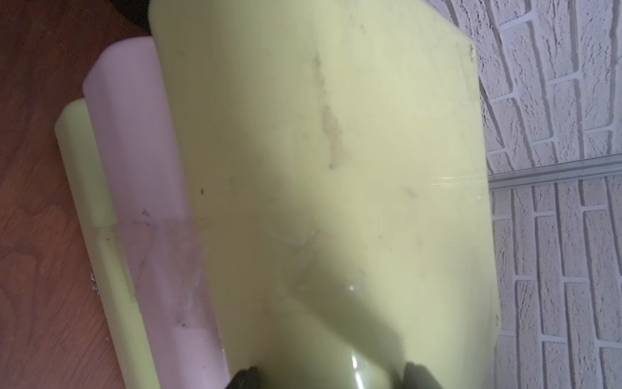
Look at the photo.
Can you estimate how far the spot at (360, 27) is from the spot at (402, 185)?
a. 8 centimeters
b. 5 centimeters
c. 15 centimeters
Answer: b.
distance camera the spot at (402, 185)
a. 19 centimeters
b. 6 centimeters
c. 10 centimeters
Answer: c.
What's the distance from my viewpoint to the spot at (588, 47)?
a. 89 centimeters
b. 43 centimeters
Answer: b.
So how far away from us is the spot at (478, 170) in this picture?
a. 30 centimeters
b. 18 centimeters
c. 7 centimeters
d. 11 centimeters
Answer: b.
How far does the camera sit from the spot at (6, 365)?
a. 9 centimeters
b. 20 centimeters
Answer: b.
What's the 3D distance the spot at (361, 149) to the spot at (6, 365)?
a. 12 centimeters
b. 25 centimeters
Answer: b.
